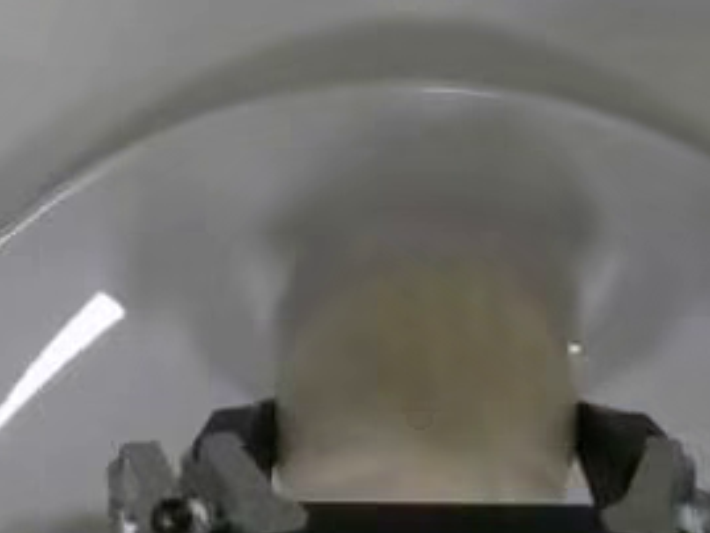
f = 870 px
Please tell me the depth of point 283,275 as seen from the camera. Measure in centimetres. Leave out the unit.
23.2
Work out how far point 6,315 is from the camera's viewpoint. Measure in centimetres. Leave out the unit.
22.3
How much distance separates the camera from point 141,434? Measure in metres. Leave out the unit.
0.236
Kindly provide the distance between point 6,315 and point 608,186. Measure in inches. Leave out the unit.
6.2
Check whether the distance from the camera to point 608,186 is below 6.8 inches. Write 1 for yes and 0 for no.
0
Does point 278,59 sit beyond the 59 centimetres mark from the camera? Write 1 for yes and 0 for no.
0
